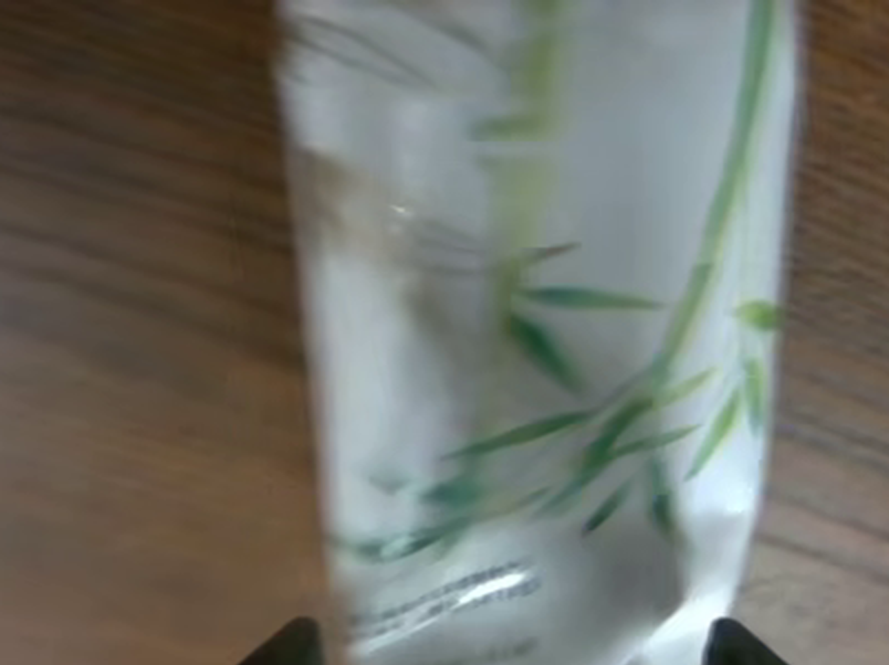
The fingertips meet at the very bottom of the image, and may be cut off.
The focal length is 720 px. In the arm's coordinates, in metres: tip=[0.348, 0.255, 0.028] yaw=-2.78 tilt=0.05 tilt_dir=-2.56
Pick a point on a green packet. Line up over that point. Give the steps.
Green packet: pixel (542, 140)
Going straight down, the gripper lands at: (498, 581)
Gap right in the picture ≈ 0.006 m
Gap up in the picture ≈ 0.063 m
Picture right, in the arm's axes = (cos(yaw), sin(yaw)) = (cos(-2.78), sin(-2.78)) = (-0.935, -0.354)
Picture up, in the arm's axes = (-sin(yaw), cos(yaw)) = (0.354, -0.935)
Move = gap right × picture right + gap up × picture up = 0.006 × (-0.935, -0.354) + 0.063 × (0.354, -0.935) = (0.017, -0.061) m
Goal = tip + move = (0.348, 0.255) + (0.017, -0.061) = (0.365, 0.194) m
Distance to move = √(0.017² + (-0.061)²) = 0.063 m
Lined up already (within 0.02 m)? 0.063 ≥ 0.02, so no
